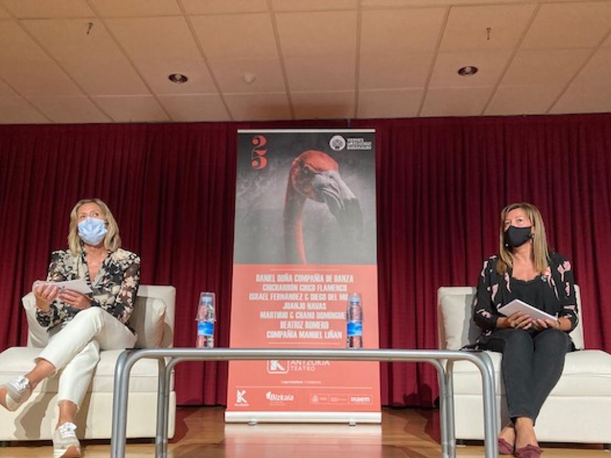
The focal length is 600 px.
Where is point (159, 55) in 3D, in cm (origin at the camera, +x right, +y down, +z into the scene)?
(-95, -114, 394)

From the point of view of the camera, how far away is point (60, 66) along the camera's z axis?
4067 mm

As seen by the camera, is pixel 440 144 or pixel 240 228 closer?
pixel 240 228

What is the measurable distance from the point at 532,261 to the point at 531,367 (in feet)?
2.00

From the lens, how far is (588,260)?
474 centimetres

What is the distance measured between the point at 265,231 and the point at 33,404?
162 centimetres

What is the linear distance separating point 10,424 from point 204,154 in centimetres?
293

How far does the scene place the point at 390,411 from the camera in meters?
4.38

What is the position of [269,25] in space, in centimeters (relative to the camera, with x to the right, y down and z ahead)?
(-21, -121, 357)

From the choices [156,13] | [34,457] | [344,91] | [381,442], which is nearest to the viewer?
[34,457]

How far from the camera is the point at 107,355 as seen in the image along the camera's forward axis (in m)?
2.77

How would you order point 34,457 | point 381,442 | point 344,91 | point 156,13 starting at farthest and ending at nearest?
1. point 344,91
2. point 156,13
3. point 381,442
4. point 34,457

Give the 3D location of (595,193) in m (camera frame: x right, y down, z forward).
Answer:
(2.31, -0.29, 4.82)

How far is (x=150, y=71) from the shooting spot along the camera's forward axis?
4166mm

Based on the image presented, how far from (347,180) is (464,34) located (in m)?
1.13

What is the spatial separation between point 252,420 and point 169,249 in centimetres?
192

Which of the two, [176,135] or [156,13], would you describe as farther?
[176,135]

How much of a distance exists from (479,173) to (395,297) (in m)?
1.23

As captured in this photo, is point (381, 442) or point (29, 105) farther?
point (29, 105)

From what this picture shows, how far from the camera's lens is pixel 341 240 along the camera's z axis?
3705 mm

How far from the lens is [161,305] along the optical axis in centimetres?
317

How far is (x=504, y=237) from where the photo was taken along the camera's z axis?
310 cm

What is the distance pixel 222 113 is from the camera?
4.94 meters
